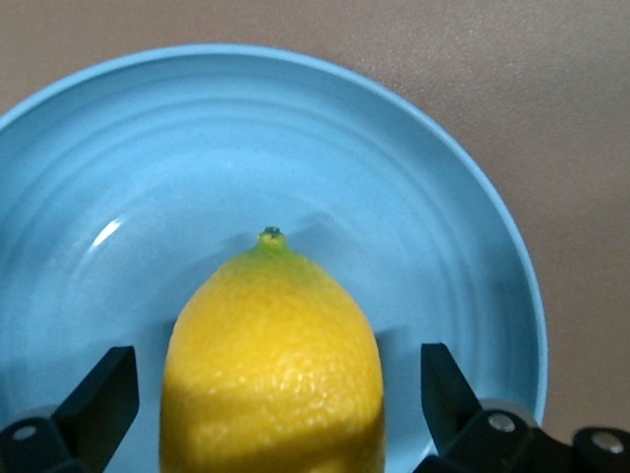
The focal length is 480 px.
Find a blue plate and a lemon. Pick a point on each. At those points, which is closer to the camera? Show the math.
Blue plate: pixel (64, 242), depth ≈ 14.9 cm
Lemon: pixel (274, 382), depth ≈ 10.6 cm
Depths: 10.6 < 14.9
Closer to the camera: lemon
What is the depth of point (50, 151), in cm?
14.0
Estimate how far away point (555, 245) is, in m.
0.172
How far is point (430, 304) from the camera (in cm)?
15.9
